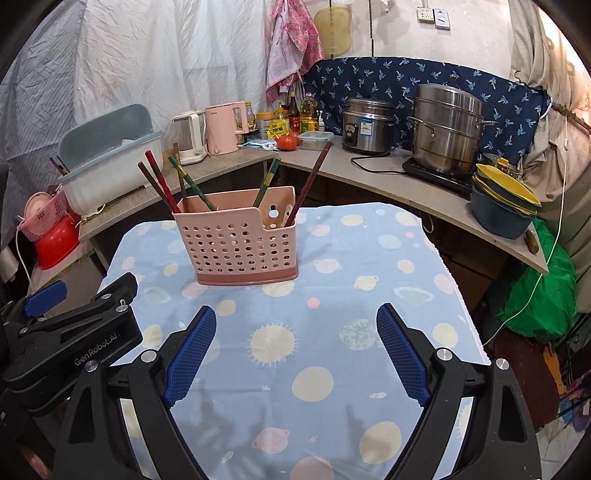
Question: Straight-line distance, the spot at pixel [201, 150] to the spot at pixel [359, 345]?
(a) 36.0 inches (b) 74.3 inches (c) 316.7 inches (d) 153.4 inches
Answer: (a)

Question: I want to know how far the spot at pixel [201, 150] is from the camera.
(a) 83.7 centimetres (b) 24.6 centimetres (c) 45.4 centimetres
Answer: (a)

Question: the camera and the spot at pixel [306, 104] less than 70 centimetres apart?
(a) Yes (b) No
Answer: (b)

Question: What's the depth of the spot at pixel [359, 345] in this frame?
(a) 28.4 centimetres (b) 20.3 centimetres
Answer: (a)

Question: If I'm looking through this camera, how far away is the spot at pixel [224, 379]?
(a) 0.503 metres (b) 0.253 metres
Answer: (b)

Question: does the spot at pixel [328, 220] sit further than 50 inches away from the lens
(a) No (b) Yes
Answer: (a)

